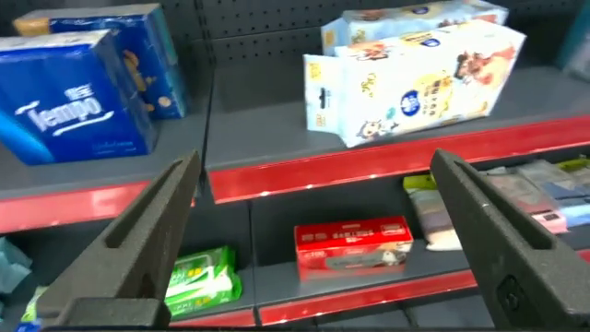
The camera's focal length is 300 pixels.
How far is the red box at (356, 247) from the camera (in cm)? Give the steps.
Actual size ≈ 22.9 cm
Endpoints: (297, 253), (411, 242)
Apparent size = √((411 - 297)² + (253 - 242)²) = 115 px
Distance = focal length · actual size / apparent size = 300 · 22.9 / 115 = 59.7 cm
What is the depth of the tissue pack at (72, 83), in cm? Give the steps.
Actual size ≈ 14.7 cm
Endpoints: (69, 33), (79, 159)
Apparent size = √((79 - 69)² + (159 - 33)²) = 126 px
Distance = focal length · actual size / apparent size = 300 · 14.7 / 126 = 35.0 cm
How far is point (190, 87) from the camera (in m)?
0.507
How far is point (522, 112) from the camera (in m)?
0.405
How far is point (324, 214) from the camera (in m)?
0.782
